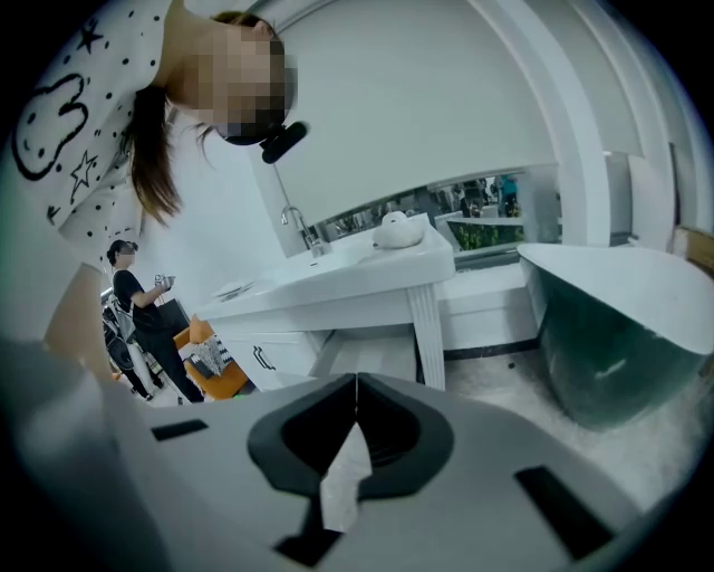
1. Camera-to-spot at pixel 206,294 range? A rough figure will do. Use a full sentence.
The camera depth at the spot at pixel 206,294 is 154 centimeters.
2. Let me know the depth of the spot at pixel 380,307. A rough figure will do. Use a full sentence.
The z-distance from the camera to the spot at pixel 380,307 is 31 centimeters.
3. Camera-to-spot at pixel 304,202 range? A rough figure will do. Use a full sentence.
Looking through the camera, the spot at pixel 304,202 is about 92 centimeters away.
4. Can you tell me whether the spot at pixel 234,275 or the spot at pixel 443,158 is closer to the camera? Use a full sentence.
Of the two, the spot at pixel 234,275 and the spot at pixel 443,158, the one nearest the camera is the spot at pixel 443,158.
